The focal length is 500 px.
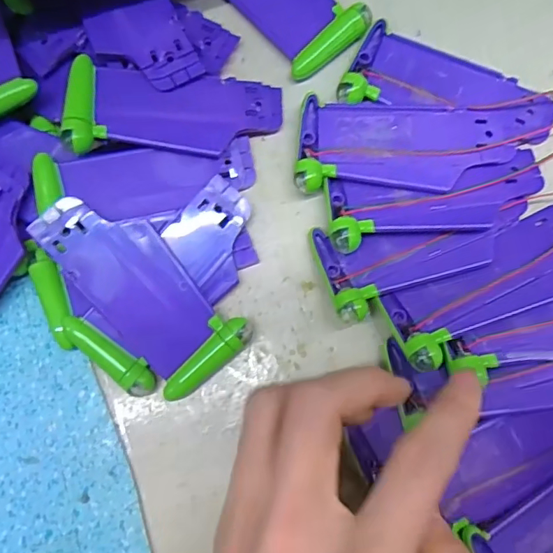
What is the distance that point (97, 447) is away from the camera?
0.205 metres

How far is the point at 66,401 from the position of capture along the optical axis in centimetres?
21.0

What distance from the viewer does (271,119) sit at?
221 mm

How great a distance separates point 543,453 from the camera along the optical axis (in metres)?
0.195

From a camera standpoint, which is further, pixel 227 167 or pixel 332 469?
pixel 227 167

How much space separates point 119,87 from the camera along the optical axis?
213 millimetres

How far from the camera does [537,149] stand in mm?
216

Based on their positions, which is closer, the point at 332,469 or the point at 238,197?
the point at 332,469

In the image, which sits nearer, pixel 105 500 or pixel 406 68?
pixel 105 500

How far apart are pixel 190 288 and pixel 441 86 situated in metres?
0.142

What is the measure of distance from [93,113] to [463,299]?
0.554ft

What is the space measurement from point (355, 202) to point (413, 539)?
4.99 inches

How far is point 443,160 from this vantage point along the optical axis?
0.209 m

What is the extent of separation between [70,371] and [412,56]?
20.4 centimetres

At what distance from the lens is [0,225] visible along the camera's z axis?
206 millimetres

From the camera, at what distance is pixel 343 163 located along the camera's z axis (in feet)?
0.694

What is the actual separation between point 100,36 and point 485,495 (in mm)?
244

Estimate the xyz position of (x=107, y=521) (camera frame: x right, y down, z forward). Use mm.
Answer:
(-68, 99, 200)

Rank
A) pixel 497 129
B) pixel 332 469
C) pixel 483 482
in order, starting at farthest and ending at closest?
pixel 497 129 → pixel 483 482 → pixel 332 469

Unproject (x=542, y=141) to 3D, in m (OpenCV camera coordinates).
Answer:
(0.115, -0.059, 0.216)

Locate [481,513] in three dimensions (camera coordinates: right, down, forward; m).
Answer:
(0.077, 0.089, 0.188)

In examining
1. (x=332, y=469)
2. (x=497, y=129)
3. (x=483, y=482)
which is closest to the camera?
(x=332, y=469)

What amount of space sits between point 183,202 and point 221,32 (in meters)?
0.083
